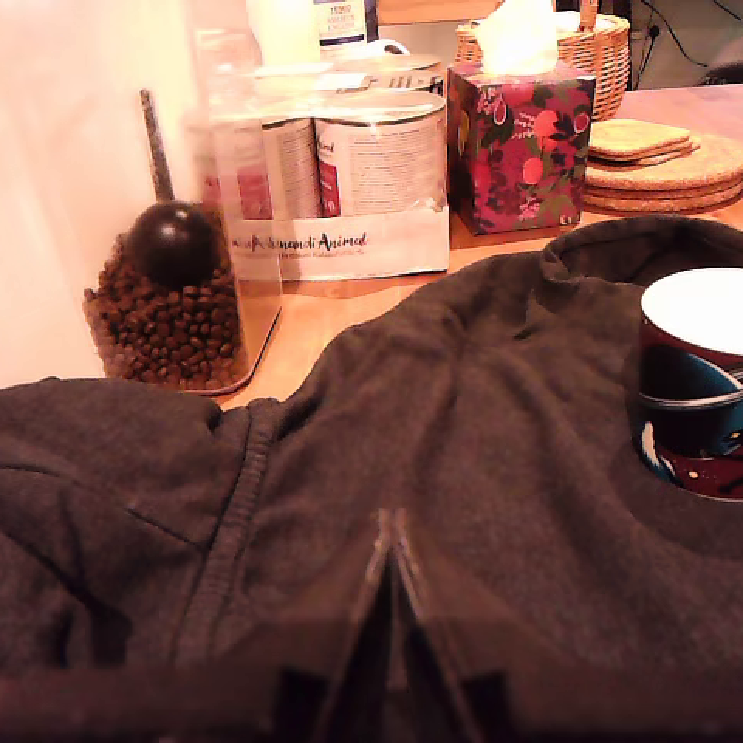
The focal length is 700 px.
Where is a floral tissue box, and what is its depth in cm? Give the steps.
Location: (516, 143)
Opposite edges: (521, 76), (521, 231)
Size in pixels = 231 - 76 = 155 px
Physical size ≈ 13.3 cm
Distance = focal length × physical size / size in pixels = 700 × 13.3 / 155 = 60.1 cm
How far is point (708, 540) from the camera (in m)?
0.290
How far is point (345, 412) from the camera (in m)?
0.360
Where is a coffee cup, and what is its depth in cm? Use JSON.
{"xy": [737, 389], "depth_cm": 29.2}
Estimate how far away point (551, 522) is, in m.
0.305
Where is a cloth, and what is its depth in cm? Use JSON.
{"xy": [482, 403], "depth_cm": 38.2}
